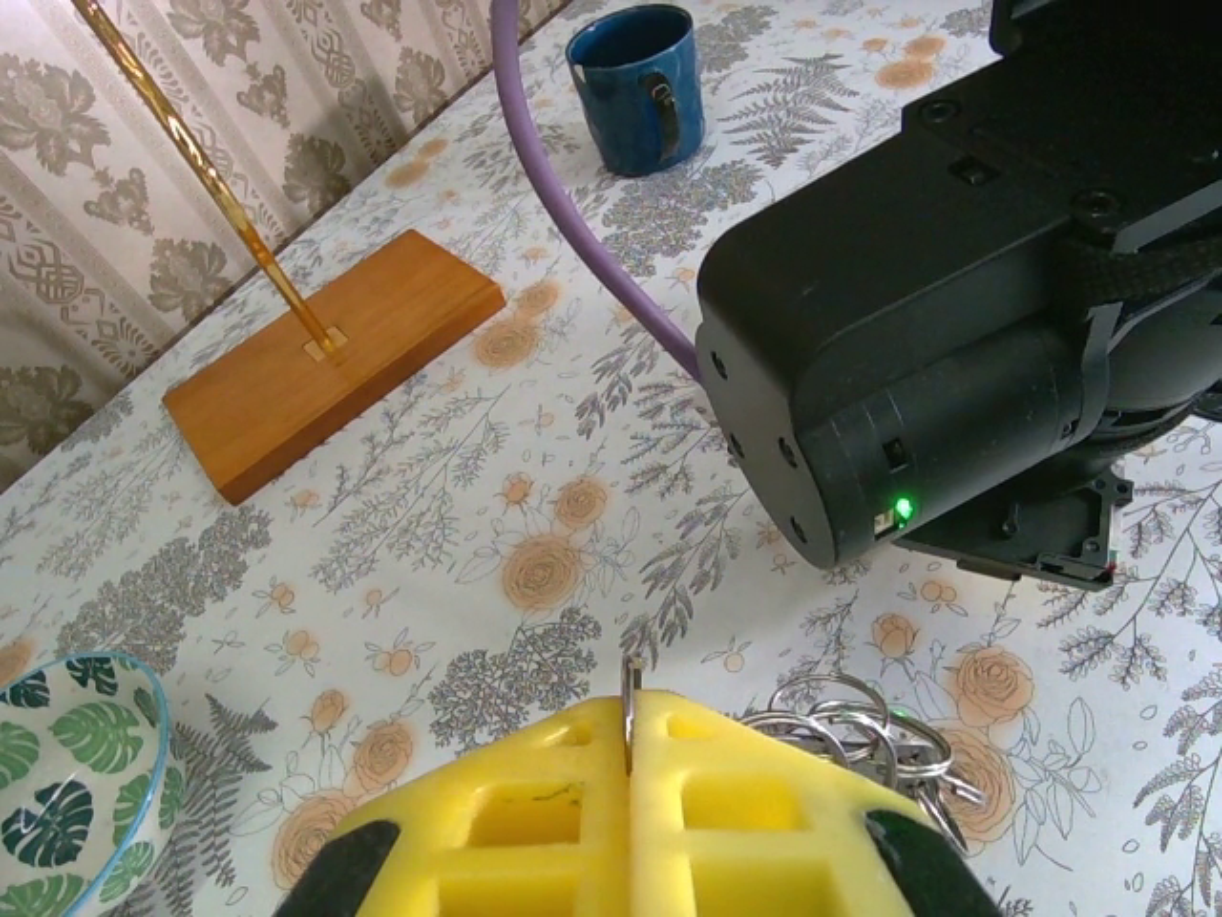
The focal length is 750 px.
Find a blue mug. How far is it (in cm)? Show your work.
Location: (621, 46)
Opposite edges: (584, 108), (697, 72)
Apparent size = sqrt((697 - 584)^2 + (108 - 72)^2) = 119 px
Real size ≈ 8.1 cm
Depth = focal length * real size / apparent size = 750 * 8.1 / 119 = 51.1 cm
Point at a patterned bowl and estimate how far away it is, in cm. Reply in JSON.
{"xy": [90, 772], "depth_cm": 33.9}
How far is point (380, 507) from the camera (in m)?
0.412
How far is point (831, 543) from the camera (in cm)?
13.5
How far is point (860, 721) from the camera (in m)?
0.272
